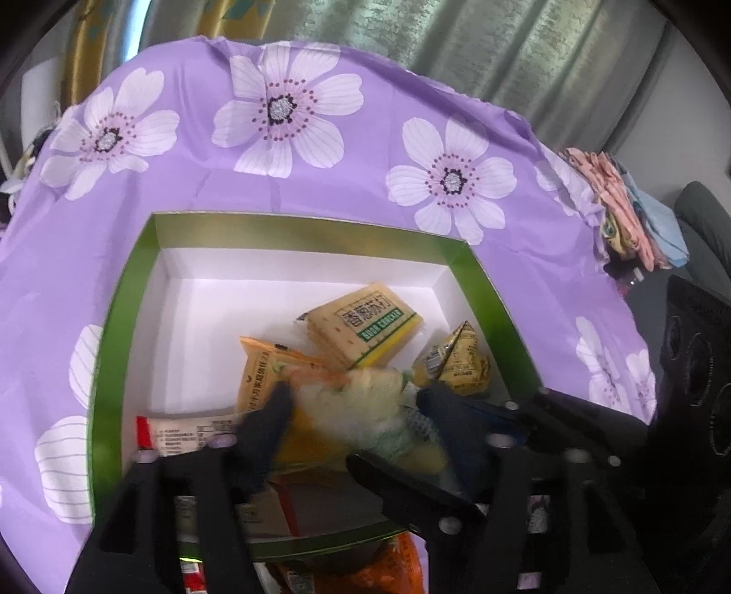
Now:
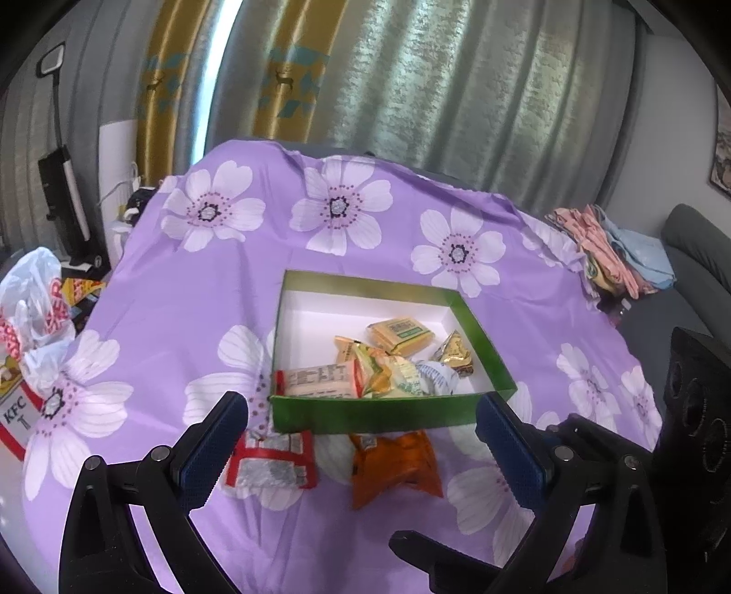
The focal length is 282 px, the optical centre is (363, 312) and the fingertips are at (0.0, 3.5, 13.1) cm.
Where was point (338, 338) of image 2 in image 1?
[248, 341]
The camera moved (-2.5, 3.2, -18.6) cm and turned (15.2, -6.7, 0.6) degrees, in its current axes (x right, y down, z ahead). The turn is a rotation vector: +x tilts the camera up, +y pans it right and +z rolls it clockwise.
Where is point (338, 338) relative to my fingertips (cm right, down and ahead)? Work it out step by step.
Match in image 1: (248, 341)
Lens distortion: small
Without the rotation = (248, 341) rotated by (-15.2, 6.7, -0.6) degrees = (280, 419)
Disparity in y = 419 - 338 = 81 px
Pixels from centre = 419 - 312 = 107 px
Depth = (focal length * move down - pixels from centre * move ahead) / disparity = (282 * 3.2 - 107 * (-18.6)) / 81 = (902.4 - (-1990.2)) / 81 = 2892.6 / 81 = 35.7 cm
Right of the camera = (x - centre x) * depth / focal length = (338 - 363) * 35.7 / 282 = -3.2 cm
Down from the camera = (y - centre y) * depth / focal length = (338 - 312) * 35.7 / 282 = 3.3 cm
From the fingertips = (right, down, depth) - fingertips = (-3.2, 3.3, 35.7) - (0.0, 3.5, 13.1) = (-3.2, -0.2, 22.6) cm
Would the fingertips close on that exact spot? no
